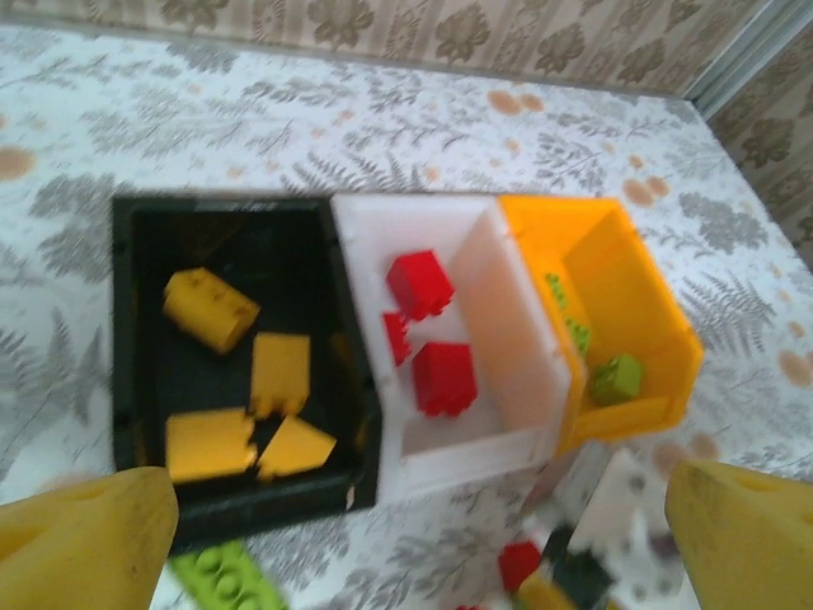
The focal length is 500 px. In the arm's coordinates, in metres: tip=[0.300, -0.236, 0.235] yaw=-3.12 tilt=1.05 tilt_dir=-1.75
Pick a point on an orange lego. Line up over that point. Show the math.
Orange lego: at (205, 305)
Where the gripper would land: (283, 571)
Offset right in the picture ≈ -0.068 m
Offset up in the picture ≈ 0.136 m
Picture right, in the arm's axes = (cos(yaw), sin(yaw)) = (cos(-3.12), sin(-3.12)) = (-1.000, -0.022)
Picture up, in the arm's axes = (-sin(yaw), cos(yaw)) = (0.022, -1.000)
Move = offset right × picture right + offset up × picture up = -0.068 × (-1.000, -0.022) + 0.136 × (0.022, -1.000) = (0.071, -0.135) m
New position = tip + move = (0.300, -0.236) + (0.071, -0.135) = (0.371, -0.371) m
Distance to move = √(0.071² + (-0.135)²) = 0.153 m
Already lined up (within 0.02 m)? 0.153 ≥ 0.02, so no
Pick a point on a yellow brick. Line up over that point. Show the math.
Yellow brick: at (300, 447)
Where the gripper would land: (283, 571)
Offset right in the picture ≈ -0.003 m
Offset up in the picture ≈ 0.058 m
Picture right, in the arm's axes = (cos(yaw), sin(yaw)) = (cos(-3.12), sin(-3.12)) = (-1.000, -0.022)
Picture up, in the arm's axes = (-sin(yaw), cos(yaw)) = (0.022, -1.000)
Move = offset right × picture right + offset up × picture up = -0.003 × (-1.000, -0.022) + 0.058 × (0.022, -1.000) = (0.004, -0.058) m
New position = tip + move = (0.300, -0.236) + (0.004, -0.058) = (0.304, -0.294) m
Distance to move = √(0.004² + (-0.058)²) = 0.058 m
Already lined up (within 0.02 m)? 0.058 ≥ 0.02, so no
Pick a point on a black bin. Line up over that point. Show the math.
Black bin: at (275, 248)
Where the gripper would land: (283, 571)
Offset right in the picture ≈ -0.034 m
Offset up in the picture ≈ 0.185 m
Picture right, in the arm's axes = (cos(yaw), sin(yaw)) = (cos(-3.12), sin(-3.12)) = (-1.000, -0.022)
Picture up, in the arm's axes = (-sin(yaw), cos(yaw)) = (0.022, -1.000)
Move = offset right × picture right + offset up × picture up = -0.034 × (-1.000, -0.022) + 0.185 × (0.022, -1.000) = (0.038, -0.184) m
New position = tip + move = (0.300, -0.236) + (0.038, -0.184) = (0.338, -0.420) m
Distance to move = √(0.038² + (-0.184)²) = 0.188 m
Already lined up (within 0.02 m)? 0.188 ≥ 0.02, so no
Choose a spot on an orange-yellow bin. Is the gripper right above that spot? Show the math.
Orange-yellow bin: at (582, 240)
Where the gripper would land: (283, 571)
Offset right in the picture ≈ 0.217 m
Offset up in the picture ≈ 0.255 m
Picture right, in the arm's axes = (cos(yaw), sin(yaw)) = (cos(-3.12), sin(-3.12)) = (-1.000, -0.022)
Picture up, in the arm's axes = (-sin(yaw), cos(yaw)) = (0.022, -1.000)
Move = offset right × picture right + offset up × picture up = 0.217 × (-1.000, -0.022) + 0.255 × (0.022, -1.000) = (-0.211, -0.260) m
New position = tip + move = (0.300, -0.236) + (-0.211, -0.260) = (0.089, -0.496) m
Distance to move = √((-0.211)² + (-0.260)²) = 0.335 m
Lined up (within 0.02 m)? 0.335 ≥ 0.02, so no
